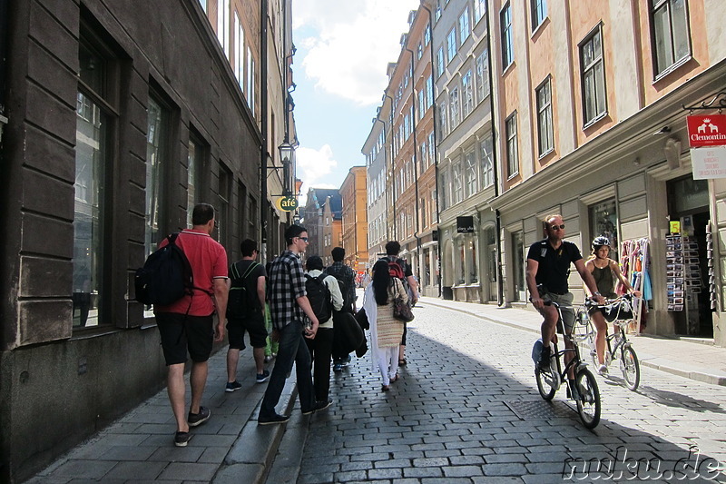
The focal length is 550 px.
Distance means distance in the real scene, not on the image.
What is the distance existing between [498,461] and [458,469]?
1.09ft

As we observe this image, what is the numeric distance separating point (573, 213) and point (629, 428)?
36.1 feet

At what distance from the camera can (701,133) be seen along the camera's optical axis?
7.77 m

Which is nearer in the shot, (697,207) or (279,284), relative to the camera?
(279,284)

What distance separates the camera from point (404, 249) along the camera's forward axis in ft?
141

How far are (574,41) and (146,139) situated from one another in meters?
12.4

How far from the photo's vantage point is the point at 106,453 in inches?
159

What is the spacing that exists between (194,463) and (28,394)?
1.16 m

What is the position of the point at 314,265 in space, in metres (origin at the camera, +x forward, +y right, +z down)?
(6.14, -0.54, 0.26)

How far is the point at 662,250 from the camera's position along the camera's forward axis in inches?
425

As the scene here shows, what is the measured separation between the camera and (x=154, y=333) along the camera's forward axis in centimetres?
627

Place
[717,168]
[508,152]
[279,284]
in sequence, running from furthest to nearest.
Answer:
[508,152]
[717,168]
[279,284]

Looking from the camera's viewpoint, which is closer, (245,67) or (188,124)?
(188,124)

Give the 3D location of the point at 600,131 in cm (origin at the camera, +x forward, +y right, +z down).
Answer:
(1331, 576, -269)

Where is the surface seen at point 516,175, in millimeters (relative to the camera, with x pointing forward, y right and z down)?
(19375, 5433, -2340)

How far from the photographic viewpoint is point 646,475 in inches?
143

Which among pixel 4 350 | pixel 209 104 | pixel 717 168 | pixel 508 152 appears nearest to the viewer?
pixel 4 350

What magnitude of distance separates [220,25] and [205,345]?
827cm

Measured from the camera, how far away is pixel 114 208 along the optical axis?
17.8 ft

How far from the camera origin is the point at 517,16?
18812 mm

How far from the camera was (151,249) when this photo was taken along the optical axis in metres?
6.84

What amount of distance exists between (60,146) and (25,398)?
1.78 m

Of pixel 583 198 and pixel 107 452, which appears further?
pixel 583 198
